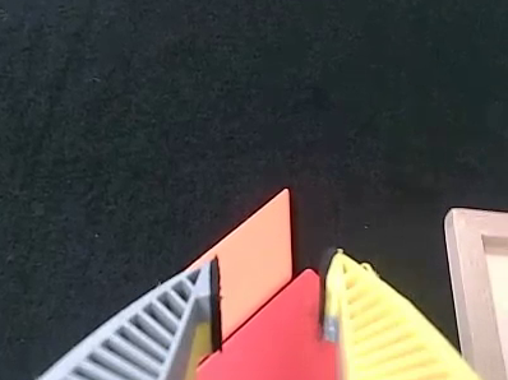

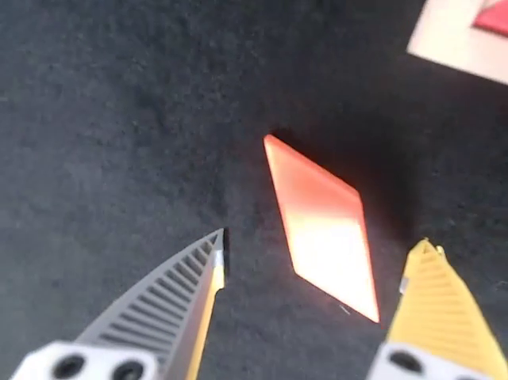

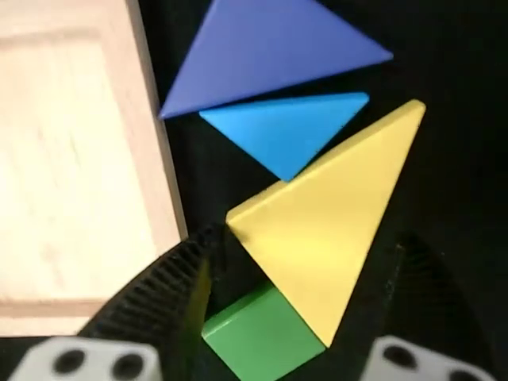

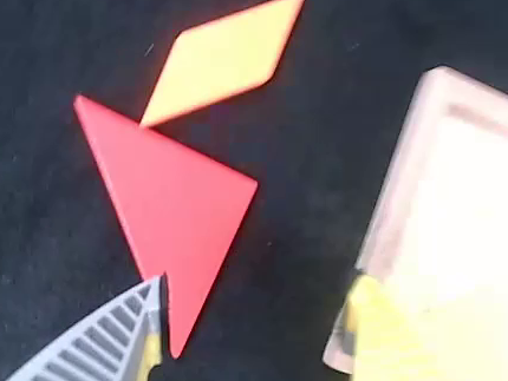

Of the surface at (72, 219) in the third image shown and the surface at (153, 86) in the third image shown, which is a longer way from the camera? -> The surface at (72, 219) in the third image shown.
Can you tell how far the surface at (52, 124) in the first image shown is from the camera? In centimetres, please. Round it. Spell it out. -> Twenty-three centimetres.
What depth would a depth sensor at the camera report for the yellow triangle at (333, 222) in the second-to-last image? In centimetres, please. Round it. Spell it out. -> Twelve centimetres.
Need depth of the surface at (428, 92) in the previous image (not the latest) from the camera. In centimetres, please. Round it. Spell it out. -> Eleven centimetres.
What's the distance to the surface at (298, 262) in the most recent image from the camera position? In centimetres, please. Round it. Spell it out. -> Twenty-one centimetres.
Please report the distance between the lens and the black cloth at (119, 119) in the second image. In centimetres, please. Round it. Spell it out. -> Thirteen centimetres.
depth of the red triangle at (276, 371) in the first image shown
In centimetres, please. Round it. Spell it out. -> Eighteen centimetres.
